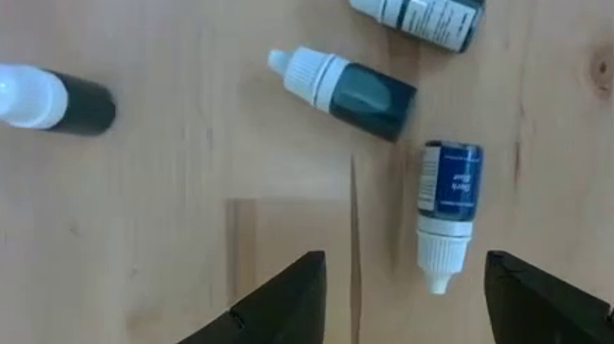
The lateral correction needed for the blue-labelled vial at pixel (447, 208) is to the right.
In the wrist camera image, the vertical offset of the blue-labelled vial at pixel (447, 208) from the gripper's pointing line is 0.4 cm up.
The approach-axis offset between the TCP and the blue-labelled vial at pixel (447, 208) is 3.2 cm.
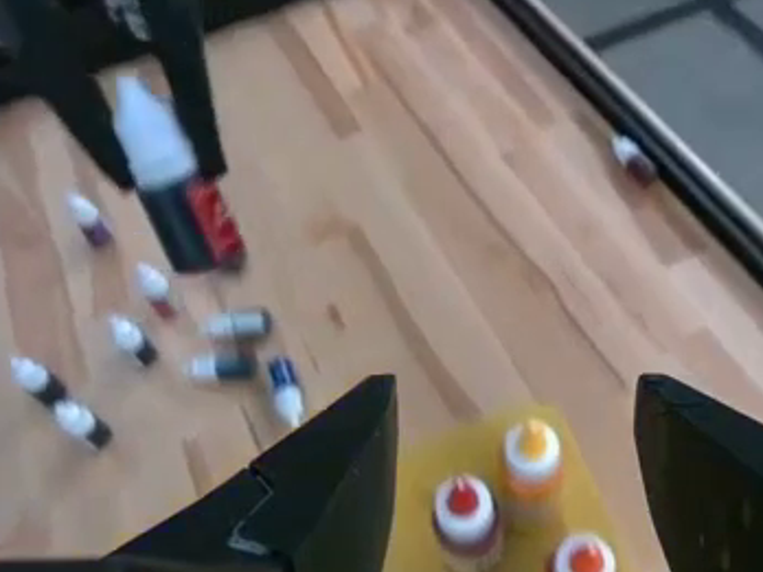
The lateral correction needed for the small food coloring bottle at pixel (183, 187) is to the left.
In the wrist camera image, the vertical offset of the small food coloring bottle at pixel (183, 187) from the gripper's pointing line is 1.9 cm up.
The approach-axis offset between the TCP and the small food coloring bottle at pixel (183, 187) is 6.9 cm.
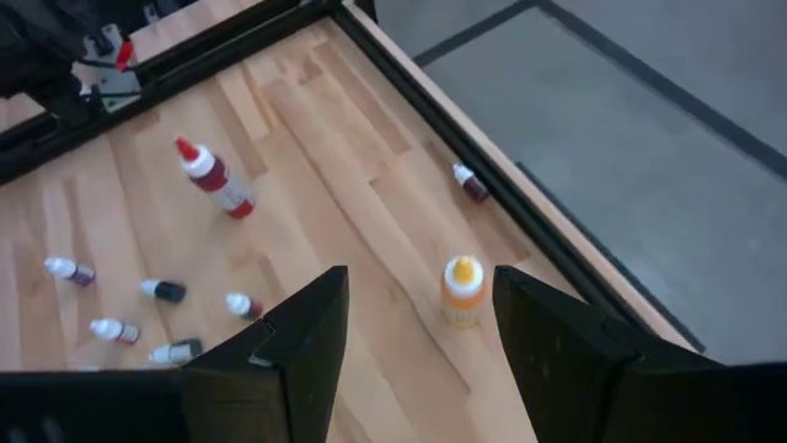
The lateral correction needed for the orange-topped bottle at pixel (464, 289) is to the right.
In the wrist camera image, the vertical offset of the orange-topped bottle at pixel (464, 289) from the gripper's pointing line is 8.8 cm down.
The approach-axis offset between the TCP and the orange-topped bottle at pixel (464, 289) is 14.6 cm.
